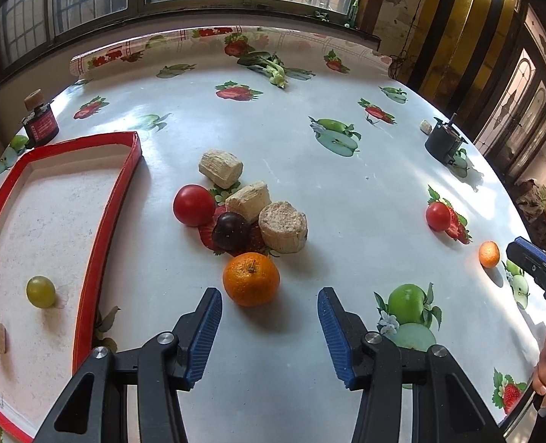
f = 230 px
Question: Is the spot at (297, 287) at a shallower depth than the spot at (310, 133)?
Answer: Yes.

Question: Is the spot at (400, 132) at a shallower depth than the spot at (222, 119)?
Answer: No.

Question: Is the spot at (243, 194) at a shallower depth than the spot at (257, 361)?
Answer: No.

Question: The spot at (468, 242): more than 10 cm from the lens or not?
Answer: Yes.

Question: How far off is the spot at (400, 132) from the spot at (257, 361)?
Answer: 40.9 cm.

